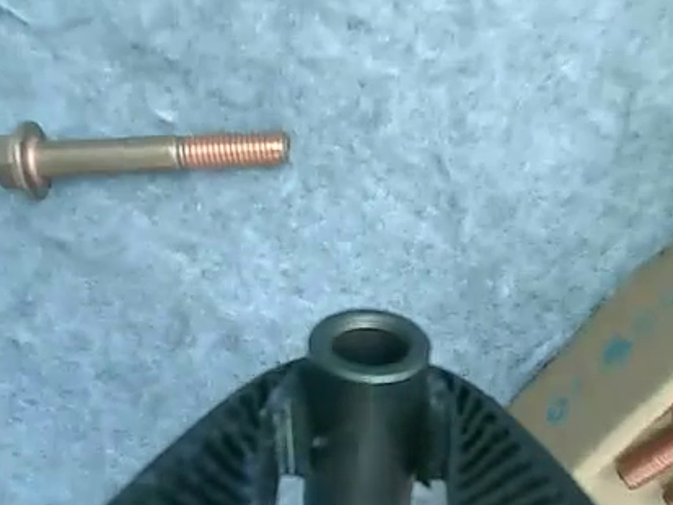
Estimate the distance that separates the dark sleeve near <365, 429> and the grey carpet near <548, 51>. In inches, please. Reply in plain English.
The dark sleeve near <365, 429> and the grey carpet near <548, 51> are 4.8 inches apart.
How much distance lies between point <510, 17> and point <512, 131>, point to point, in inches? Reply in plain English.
Straight-line distance, point <510, 17> to point <512, 131>: 1.2 inches.
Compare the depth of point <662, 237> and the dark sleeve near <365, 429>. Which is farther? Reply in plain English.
Checking point <662, 237> against the dark sleeve near <365, 429>, the farther from the camera turns out to be point <662, 237>.
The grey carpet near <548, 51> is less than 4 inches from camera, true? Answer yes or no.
no
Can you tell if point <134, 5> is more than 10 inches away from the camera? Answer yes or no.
no
